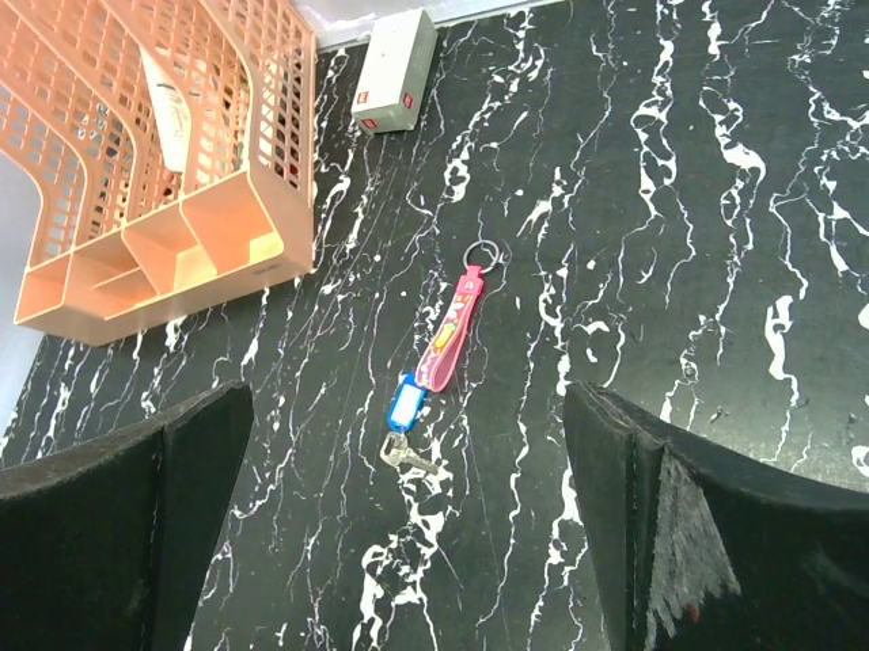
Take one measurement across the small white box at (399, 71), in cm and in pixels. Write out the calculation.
True size ~ 6.2 cm
Edges: (364, 63), (426, 78)
Size in the image = sqrt((426 - 364)**2 + (78 - 63)**2) = 64 px
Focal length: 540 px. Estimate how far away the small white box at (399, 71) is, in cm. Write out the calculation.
Depth = focal length * true size / size in the image = 540 * 6.2 / 64 = 52.3 cm
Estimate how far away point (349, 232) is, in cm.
50.3
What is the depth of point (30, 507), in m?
0.065
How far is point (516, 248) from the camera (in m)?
0.417
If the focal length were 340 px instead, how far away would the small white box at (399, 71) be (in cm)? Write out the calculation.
Depth = focal length * true size / size in the image = 340 * 6.2 / 64 = 32.9 cm
